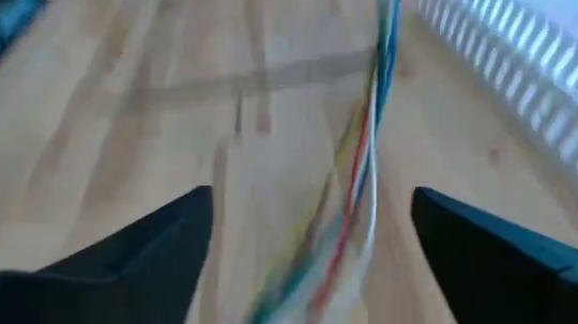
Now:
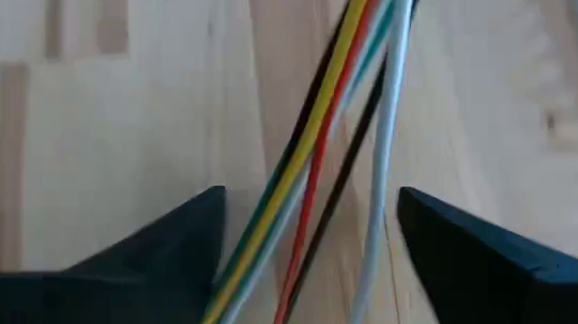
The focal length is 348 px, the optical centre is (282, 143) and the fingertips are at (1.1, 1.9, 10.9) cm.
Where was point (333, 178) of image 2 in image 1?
[359, 180]
